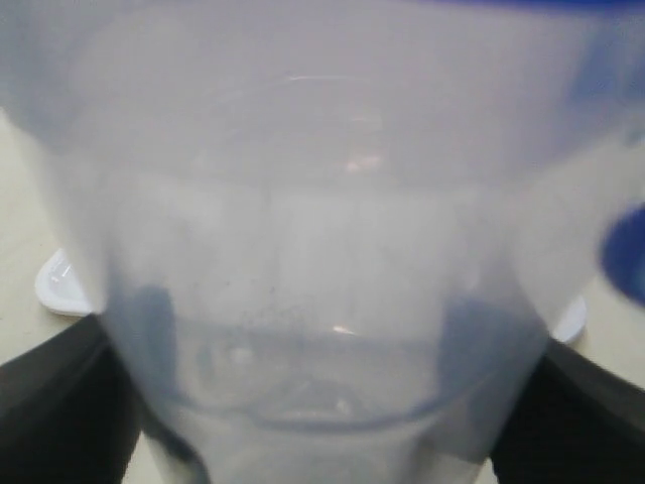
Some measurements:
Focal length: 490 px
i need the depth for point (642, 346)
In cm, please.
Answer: 20.3 cm
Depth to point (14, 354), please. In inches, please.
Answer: 8.7 in
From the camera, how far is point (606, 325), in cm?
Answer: 21.3 cm
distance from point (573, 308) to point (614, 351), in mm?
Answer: 24 mm
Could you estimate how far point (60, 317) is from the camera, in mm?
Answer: 240 mm
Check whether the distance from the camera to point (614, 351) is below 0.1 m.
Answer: no
